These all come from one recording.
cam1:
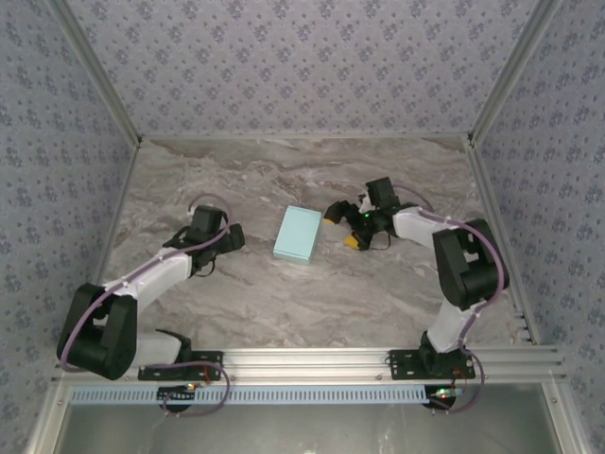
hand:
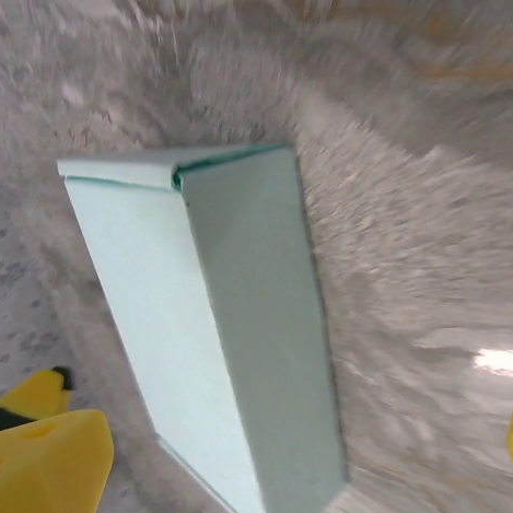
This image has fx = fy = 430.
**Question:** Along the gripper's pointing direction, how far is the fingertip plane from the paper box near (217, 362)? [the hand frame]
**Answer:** 40 mm.

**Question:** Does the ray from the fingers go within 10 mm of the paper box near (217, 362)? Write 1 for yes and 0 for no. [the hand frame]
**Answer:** 0

